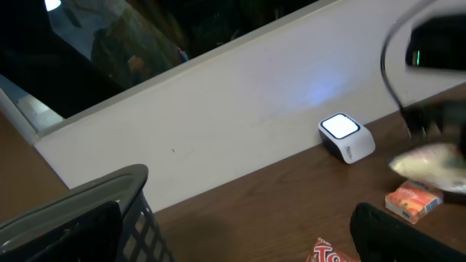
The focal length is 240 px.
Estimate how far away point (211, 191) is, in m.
0.72
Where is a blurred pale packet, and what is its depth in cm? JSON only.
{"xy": [429, 164], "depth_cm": 34.7}
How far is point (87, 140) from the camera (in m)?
0.66
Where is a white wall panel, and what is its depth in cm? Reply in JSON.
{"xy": [240, 109], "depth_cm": 65.9}
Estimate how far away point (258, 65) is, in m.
0.62
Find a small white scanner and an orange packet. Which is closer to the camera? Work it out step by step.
Small white scanner: pixel (347, 137), depth ≈ 56.4 cm
Orange packet: pixel (414, 201), depth ≈ 39.6 cm
Compare the depths: 39.6 < 56.4
Answer: orange packet
